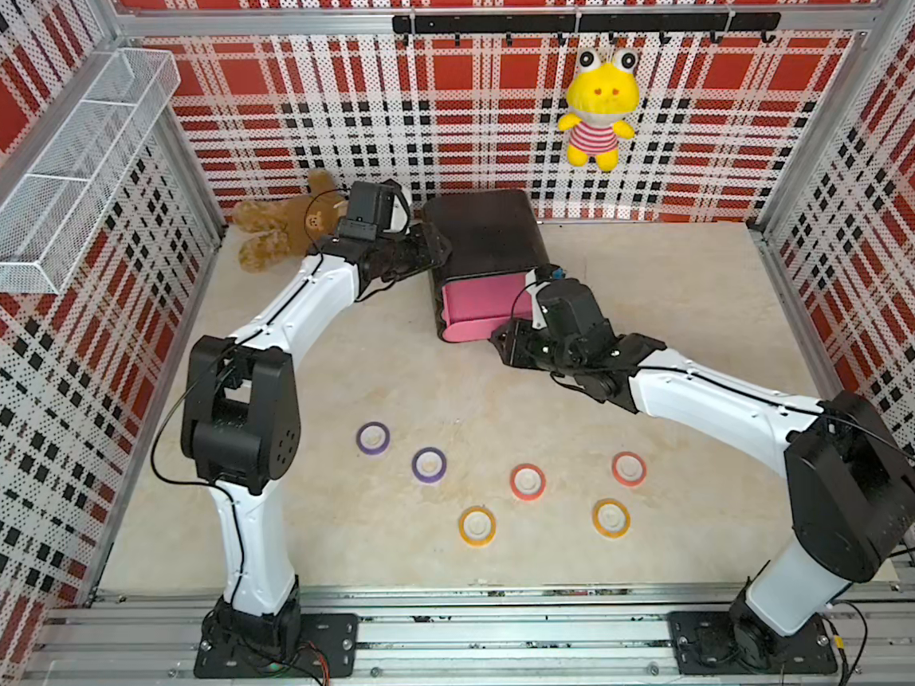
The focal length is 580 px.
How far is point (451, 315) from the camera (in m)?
0.901
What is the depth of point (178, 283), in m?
1.150
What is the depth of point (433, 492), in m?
0.884
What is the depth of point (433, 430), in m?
0.950
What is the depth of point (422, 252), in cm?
85.6
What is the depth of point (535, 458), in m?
0.916
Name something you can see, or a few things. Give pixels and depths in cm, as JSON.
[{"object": "red tape roll", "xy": [528, 482], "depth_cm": 89.2}, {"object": "brown teddy bear", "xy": [278, 231], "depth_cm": 114.5}, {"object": "white wire mesh basket", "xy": [131, 88], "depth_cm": 91.4}, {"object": "aluminium mounting rail", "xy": [621, 641], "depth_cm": 76.2}, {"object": "yellow frog plush toy", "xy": [602, 92], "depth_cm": 93.4}]
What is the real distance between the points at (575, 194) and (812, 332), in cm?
53.6
